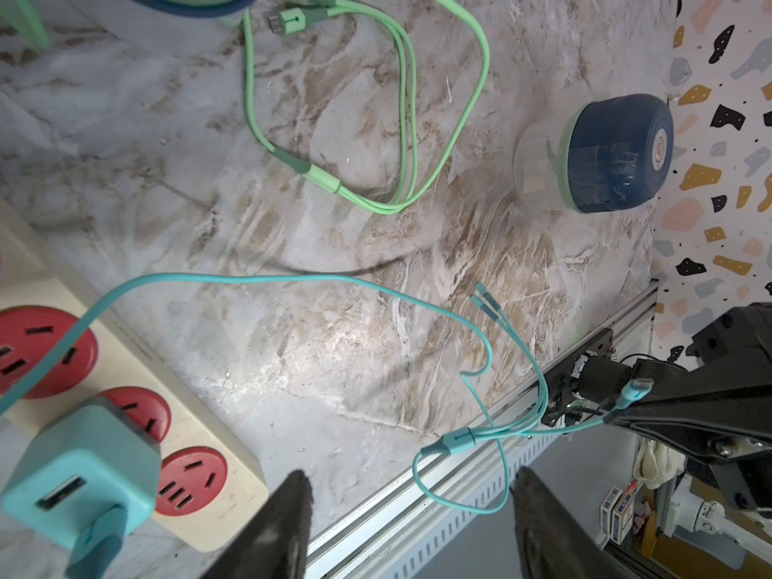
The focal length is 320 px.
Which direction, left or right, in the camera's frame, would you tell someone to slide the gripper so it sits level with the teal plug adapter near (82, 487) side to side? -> left
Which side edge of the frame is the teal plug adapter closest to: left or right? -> left
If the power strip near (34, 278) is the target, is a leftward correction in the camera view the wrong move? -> no
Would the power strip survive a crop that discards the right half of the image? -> yes
